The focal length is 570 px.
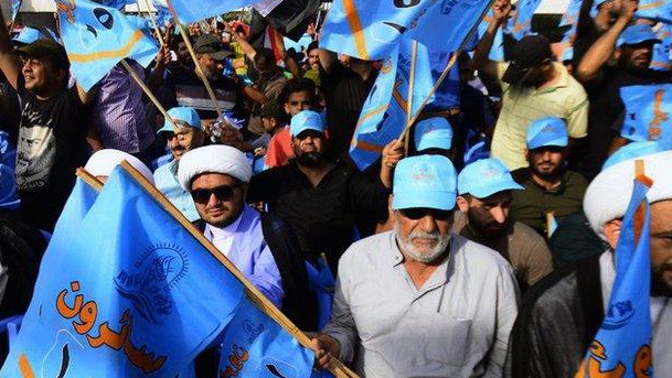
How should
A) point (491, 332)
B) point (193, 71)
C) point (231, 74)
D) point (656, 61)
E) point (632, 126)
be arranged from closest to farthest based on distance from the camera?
point (491, 332), point (632, 126), point (656, 61), point (193, 71), point (231, 74)

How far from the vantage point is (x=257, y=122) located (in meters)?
6.66

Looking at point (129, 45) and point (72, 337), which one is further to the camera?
point (129, 45)

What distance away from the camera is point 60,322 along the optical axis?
192cm

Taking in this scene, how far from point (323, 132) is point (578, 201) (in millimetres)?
1684

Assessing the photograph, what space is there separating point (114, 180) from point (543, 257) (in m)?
2.07

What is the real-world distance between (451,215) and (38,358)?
5.44 ft

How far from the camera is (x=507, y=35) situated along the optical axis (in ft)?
20.8

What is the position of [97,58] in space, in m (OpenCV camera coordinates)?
(-1.64, -0.90, 3.92)

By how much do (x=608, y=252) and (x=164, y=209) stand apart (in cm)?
148

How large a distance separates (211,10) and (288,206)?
138cm

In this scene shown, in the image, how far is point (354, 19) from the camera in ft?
10.1

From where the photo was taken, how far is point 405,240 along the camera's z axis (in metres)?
2.50

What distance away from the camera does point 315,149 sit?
3.94 metres

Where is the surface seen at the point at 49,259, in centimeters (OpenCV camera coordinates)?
(-101, 25, 202)

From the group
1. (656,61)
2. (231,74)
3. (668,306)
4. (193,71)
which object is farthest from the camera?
(231,74)

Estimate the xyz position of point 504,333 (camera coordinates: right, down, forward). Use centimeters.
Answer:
(69, 59, 239)

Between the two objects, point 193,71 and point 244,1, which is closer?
point 244,1

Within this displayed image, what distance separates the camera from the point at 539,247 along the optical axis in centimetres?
292

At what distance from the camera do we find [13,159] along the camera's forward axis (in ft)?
18.8

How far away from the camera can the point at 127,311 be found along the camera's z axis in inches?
75.1

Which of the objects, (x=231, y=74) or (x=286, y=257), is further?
(x=231, y=74)

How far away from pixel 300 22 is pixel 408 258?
3275 millimetres
